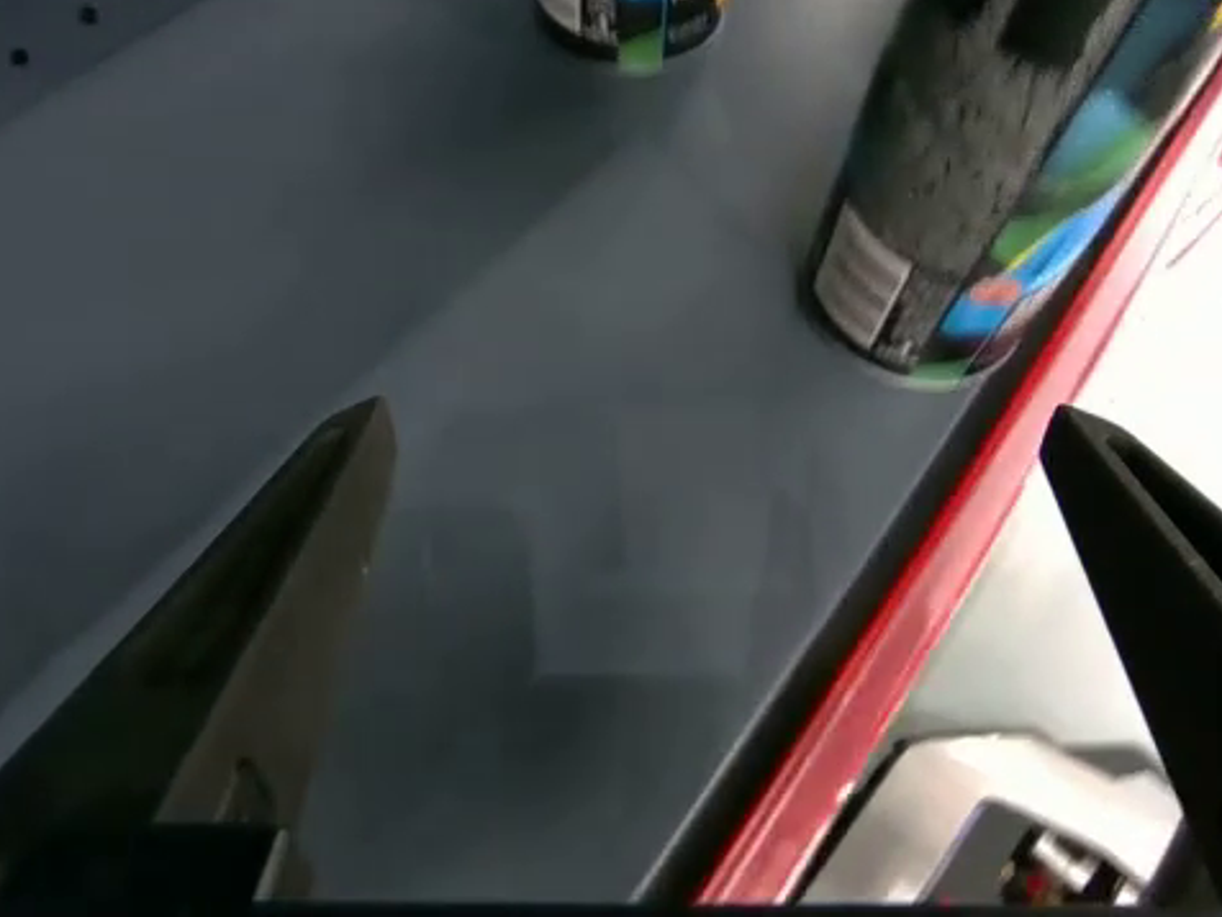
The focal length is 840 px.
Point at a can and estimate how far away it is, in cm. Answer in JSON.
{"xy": [1035, 83], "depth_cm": 15.2}
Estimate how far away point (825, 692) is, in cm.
20.4
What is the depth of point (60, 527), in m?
0.209
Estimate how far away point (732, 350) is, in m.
0.239
